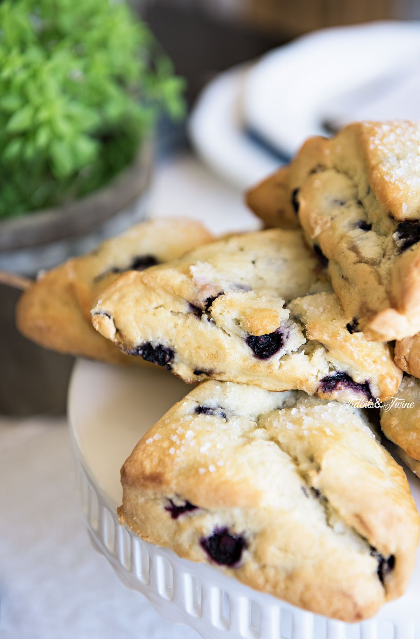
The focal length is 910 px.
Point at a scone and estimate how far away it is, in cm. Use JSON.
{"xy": [245, 321], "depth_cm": 28.8}
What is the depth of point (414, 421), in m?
0.29
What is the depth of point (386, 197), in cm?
28.8
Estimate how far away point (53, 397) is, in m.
0.42
